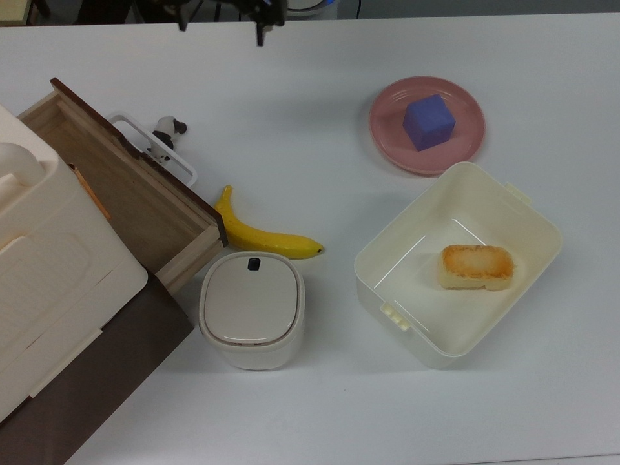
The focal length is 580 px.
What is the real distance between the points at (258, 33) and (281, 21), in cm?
4.1
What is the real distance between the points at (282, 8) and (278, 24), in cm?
2.0
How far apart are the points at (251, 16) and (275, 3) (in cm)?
3.9
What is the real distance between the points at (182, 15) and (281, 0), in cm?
12.5
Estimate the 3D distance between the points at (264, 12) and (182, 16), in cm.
9.9
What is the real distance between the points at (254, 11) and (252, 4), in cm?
0.8
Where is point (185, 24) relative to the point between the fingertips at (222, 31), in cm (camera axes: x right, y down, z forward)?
-4.3, -0.6, -0.7
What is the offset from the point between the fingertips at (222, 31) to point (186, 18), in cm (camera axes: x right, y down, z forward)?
-4.1, -1.3, -0.8
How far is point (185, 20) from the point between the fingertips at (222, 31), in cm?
4.4
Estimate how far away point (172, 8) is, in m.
0.64
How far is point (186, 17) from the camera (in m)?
0.68
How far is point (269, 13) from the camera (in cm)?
64.0
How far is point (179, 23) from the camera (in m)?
0.67
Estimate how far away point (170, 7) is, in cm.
63.9
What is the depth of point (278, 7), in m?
0.61
